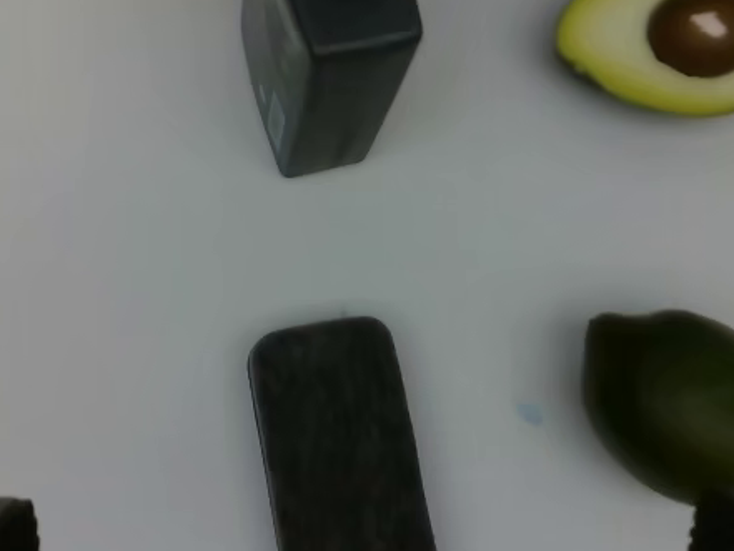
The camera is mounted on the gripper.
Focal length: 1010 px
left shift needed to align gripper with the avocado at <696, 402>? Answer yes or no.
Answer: no
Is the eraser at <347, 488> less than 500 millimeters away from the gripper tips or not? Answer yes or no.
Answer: yes
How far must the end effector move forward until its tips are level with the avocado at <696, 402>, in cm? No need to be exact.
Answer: 18 centimeters
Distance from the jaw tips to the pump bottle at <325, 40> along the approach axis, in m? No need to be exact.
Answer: 0.17 meters
